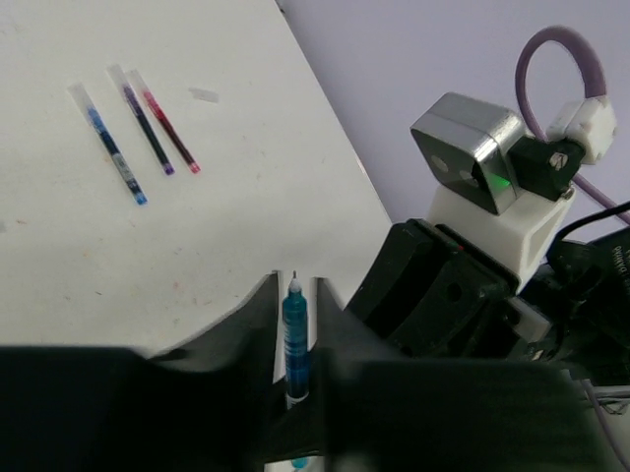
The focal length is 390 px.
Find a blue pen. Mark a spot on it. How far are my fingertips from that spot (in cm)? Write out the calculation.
Where the fingertips would meet: at (298, 284), depth ≈ 14.9 cm
Blue pen: at (84, 102), depth ≈ 40.8 cm
Forward = object depth − fingertip depth = 40.8 − 14.9 = 25.9 cm
Right of the fingertips ≈ -24.0 cm
Down from the fingertips ≈ -16.3 cm
Straight-line distance = √(forward² + right² + down²) = √(25.9² + (-24.0)² + (-16.3)²) = 38.9 cm
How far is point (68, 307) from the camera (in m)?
0.33
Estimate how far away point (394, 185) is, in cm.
84.7
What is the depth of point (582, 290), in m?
0.19
